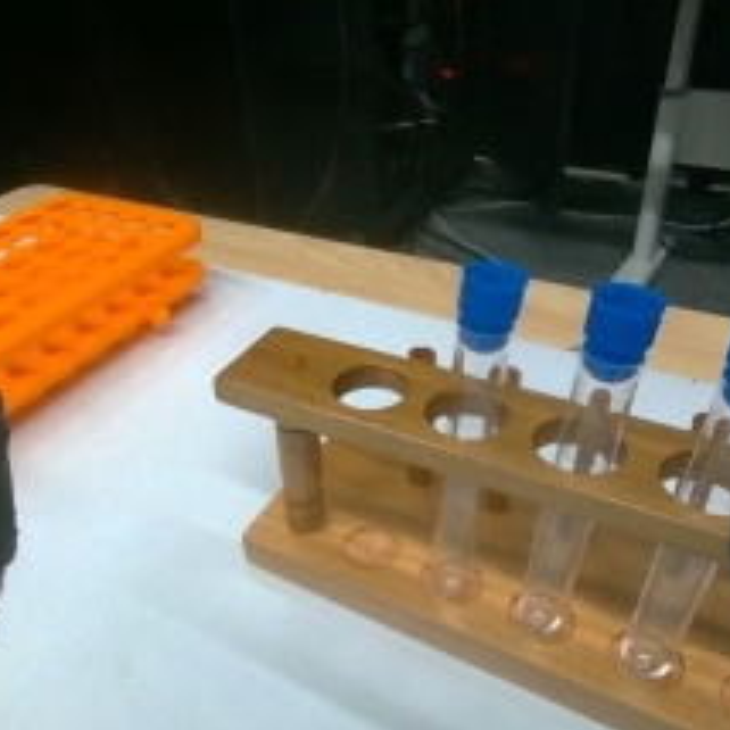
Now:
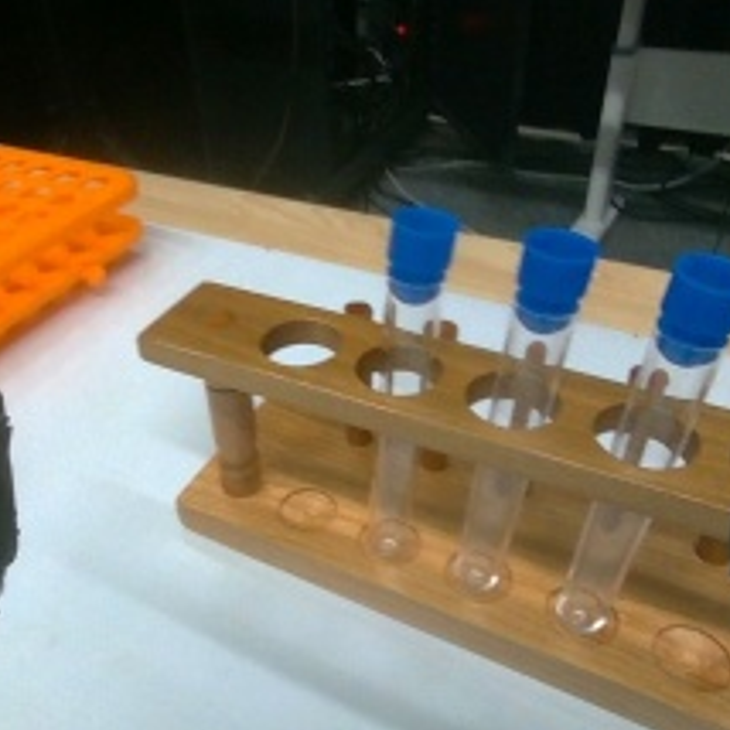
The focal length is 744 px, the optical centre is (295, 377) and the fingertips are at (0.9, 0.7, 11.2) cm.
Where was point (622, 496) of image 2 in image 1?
[686, 540]
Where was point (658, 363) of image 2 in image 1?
[724, 412]
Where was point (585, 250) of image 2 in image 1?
[654, 304]
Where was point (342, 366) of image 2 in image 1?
[411, 410]
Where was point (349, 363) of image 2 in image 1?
[418, 407]
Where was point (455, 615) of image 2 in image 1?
[518, 656]
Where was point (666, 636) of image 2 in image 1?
out of view
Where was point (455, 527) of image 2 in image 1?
[518, 568]
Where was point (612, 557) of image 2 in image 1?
[677, 603]
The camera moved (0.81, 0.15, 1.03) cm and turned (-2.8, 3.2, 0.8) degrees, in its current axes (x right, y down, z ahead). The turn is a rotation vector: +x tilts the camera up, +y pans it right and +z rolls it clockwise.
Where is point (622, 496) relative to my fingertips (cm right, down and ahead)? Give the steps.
Match in image 1: (686, 540)
Lens distortion: small, but the point shifts too little to triangulate reliably
Estimated depth ≈ 16.2 cm
Right of the camera = (x − centre x) × depth ÷ focal length = (622 − 295) × 16.2 ÷ 744 = 7.1 cm
Down from the camera = (y − centre y) × depth ÷ focal length = (496 − 377) × 16.2 ÷ 744 = 2.6 cm
From the fingertips = (right, down, depth) − fingertips = (7.1, 2.6, 16.2) − (0.9, 0.7, 11.2) = (6.2, 1.9, 5.0) cm
Would the fingertips close on that exact spot? no
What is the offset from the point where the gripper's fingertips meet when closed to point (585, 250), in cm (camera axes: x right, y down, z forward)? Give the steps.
Match in image 1: (654, 304)
Lens distortion: small, but the point shifts too little to triangulate reliably
Estimated depth ≈ 15.9 cm
Right of the camera = (x − centre x) × depth ÷ focal length = (585 − 295) × 15.9 ÷ 744 = 6.2 cm
Down from the camera = (y − centre y) × depth ÷ focal length = (250 − 377) × 15.9 ÷ 744 = -2.7 cm
From the fingertips = (right, down, depth) − fingertips = (6.2, -2.7, 15.9) − (0.9, 0.7, 11.2) = (5.3, -3.4, 4.7) cm
Would the fingertips close on that exact spot? no
